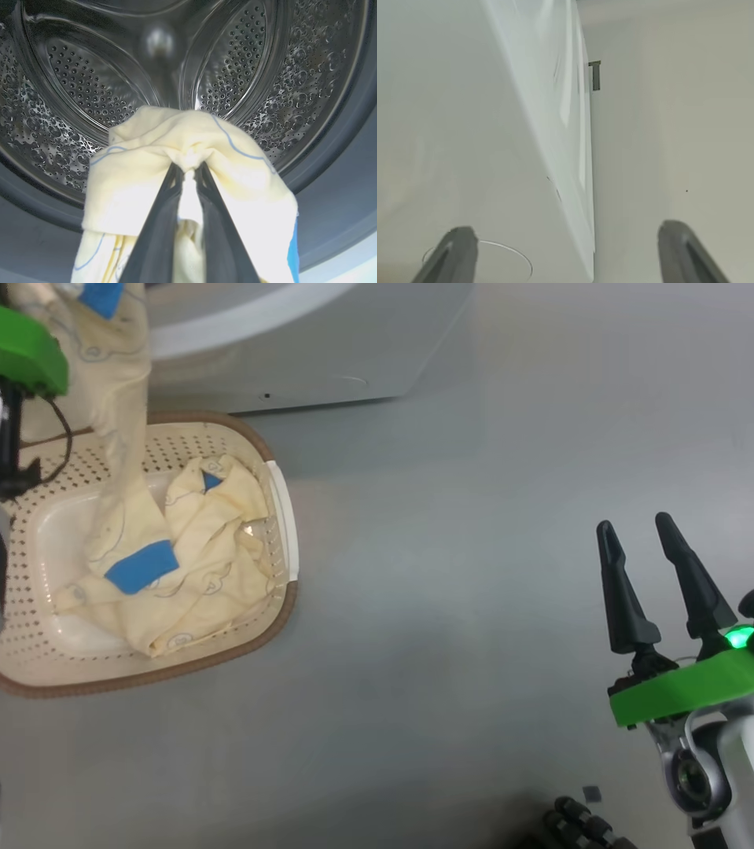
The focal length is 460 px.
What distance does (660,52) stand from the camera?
75.9 cm

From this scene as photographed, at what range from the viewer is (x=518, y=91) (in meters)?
0.292

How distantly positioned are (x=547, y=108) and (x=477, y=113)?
71 mm

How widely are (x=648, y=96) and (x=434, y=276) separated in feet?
2.047

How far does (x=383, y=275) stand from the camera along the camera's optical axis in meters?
0.452

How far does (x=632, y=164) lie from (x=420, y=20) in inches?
15.56

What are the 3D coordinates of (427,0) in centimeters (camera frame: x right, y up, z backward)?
(-7.1, 7.3, -24.8)

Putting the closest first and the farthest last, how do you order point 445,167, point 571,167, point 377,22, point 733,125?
1. point 377,22
2. point 445,167
3. point 571,167
4. point 733,125

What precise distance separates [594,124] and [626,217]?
0.175 m

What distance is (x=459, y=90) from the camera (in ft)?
0.948

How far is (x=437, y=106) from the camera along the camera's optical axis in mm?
298

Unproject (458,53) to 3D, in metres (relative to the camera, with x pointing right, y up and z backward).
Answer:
(-0.061, 0.050, -0.270)

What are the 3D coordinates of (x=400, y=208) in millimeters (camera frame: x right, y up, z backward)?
(-134, -55, -376)

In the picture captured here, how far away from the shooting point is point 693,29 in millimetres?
783

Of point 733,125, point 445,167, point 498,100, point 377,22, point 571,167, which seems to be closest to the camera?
point 377,22

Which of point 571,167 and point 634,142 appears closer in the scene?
point 571,167

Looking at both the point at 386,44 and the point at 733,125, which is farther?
the point at 733,125

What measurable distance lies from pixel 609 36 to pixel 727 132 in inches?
12.37

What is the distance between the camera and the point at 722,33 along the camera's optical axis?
2.478 feet

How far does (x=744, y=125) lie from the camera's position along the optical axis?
0.603m

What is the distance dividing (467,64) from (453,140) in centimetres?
6.5

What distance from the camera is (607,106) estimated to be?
0.697m

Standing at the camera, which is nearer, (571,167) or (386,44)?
(386,44)
